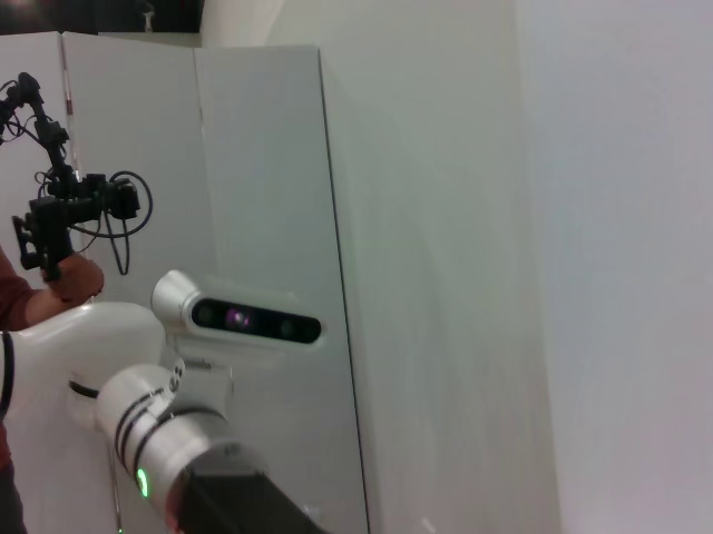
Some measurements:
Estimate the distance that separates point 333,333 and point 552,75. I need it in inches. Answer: Straight line: 57.7 inches.
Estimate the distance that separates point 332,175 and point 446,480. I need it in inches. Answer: Straight line: 39.1 inches.
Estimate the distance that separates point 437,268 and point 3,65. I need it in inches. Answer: Straight line: 53.7 inches.
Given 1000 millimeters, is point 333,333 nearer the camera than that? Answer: No.
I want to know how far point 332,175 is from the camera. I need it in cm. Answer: About 208.6 centimeters from the camera.
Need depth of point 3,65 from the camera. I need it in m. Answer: 1.891 meters or so.
